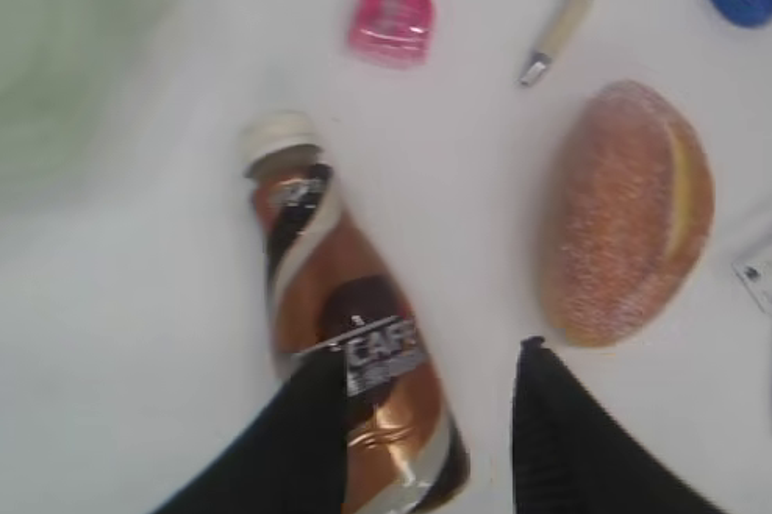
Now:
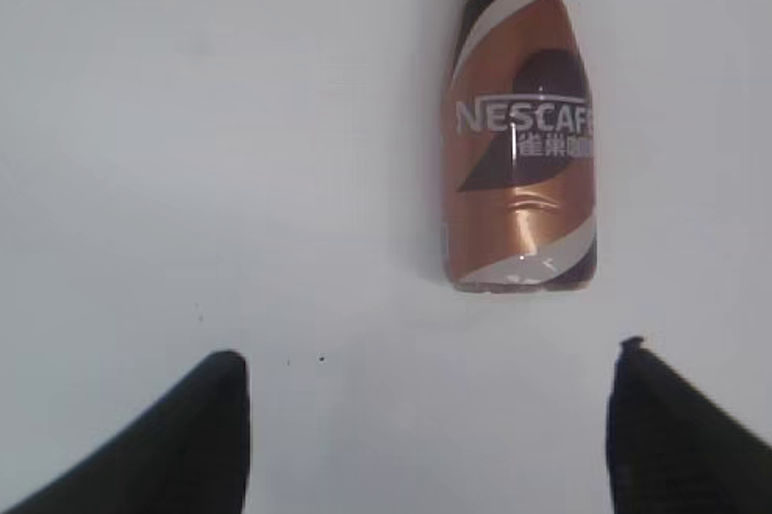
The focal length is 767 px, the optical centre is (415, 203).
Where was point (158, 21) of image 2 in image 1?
[13, 377]
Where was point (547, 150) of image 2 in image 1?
[368, 383]
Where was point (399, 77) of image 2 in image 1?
[248, 335]
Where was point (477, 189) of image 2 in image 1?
hidden
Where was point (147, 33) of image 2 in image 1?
[7, 392]
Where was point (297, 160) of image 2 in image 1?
[178, 451]
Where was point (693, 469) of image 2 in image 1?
on the gripper
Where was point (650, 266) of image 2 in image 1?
hidden
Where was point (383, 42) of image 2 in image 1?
[223, 311]
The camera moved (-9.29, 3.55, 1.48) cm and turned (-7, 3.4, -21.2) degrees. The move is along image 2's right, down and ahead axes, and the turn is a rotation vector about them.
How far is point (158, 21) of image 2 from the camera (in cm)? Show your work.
Match in image 1: (13, 377)
Lens distortion: small
With the camera's turn undone = (13, 377) rotated by (7, -3.4, 21.2) degrees = (-62, 119)
Parallax in x = -62 − 158 = -220 px
Pixels from centre = -62 − 415 = -477 px
Depth = (focal length × move right − pixels from centre × move ahead) / parallax = (767 × (-9.29) − (-477) × 1.48) / (-220) = (-7125.43 − (-705.96)) / (-220) = -6419.47 / (-220) = 29.2 cm
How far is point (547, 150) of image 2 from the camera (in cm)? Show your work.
Match in image 1: (368, 383)
Lens distortion: small
With the camera's turn undone = (368, 383) rotated by (7, -3.4, 21.2) degrees = (280, 253)
Parallax in x = 280 − 547 = -267 px
Pixels from centre = 280 − 415 = -135 px
Depth = (focal length × move right − pixels from centre × move ahead) / parallax = (767 × (-9.29) − (-135) × 1.48) / (-267) = (-7125.43 − (-199.8)) / (-267) = -6925.63 / (-267) = 25.9 cm
